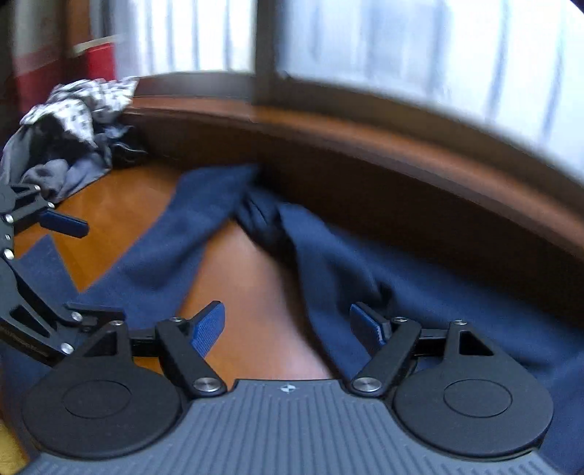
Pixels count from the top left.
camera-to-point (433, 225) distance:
0.235 m
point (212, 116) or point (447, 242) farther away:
point (212, 116)
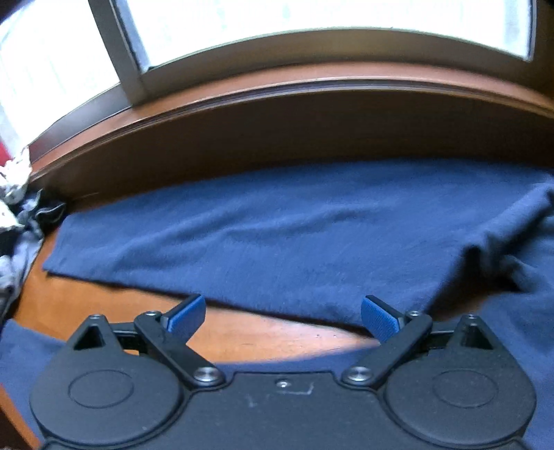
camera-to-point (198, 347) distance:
0.158 m
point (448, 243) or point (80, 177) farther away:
point (80, 177)
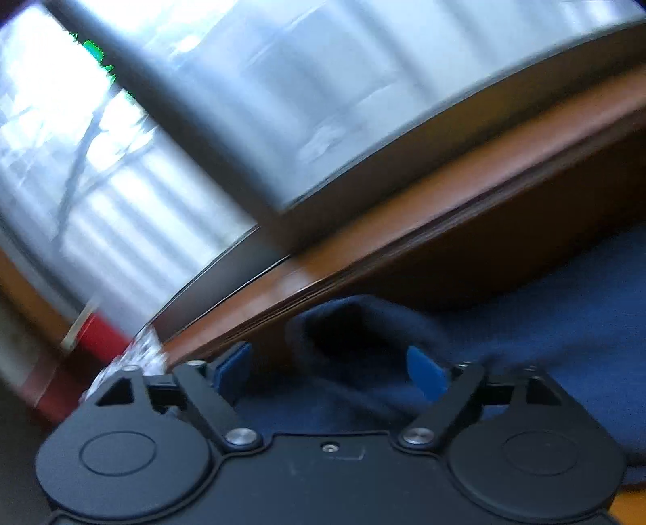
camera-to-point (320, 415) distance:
0.263 m
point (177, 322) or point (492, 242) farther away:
point (177, 322)
